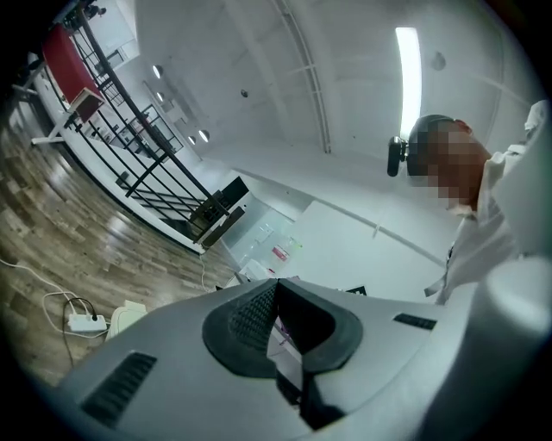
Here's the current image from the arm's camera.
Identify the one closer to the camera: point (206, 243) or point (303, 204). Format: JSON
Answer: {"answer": "point (206, 243)"}
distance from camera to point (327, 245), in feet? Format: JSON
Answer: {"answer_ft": 5.1}
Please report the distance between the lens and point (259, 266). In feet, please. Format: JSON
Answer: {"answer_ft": 4.6}
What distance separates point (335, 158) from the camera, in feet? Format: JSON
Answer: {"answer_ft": 8.2}
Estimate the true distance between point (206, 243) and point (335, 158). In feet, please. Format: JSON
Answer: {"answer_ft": 10.6}
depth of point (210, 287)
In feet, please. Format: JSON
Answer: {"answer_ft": 5.6}
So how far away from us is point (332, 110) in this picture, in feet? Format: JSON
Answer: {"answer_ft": 6.0}
